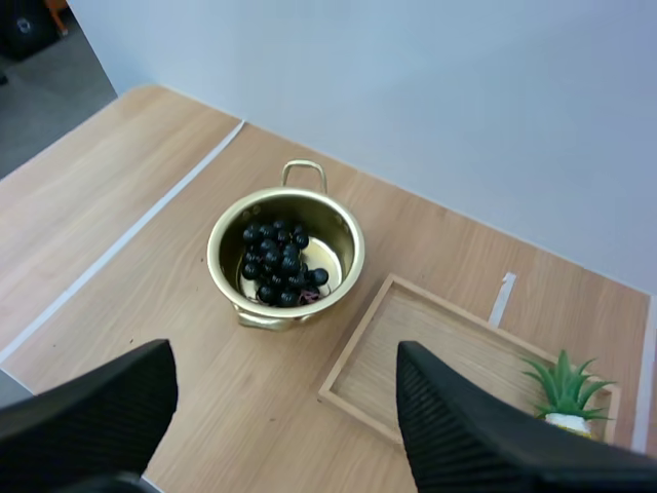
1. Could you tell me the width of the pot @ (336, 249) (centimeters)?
15.0
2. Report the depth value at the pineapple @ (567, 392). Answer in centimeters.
35.0
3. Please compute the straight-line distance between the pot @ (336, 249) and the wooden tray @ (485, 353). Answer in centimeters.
18.9
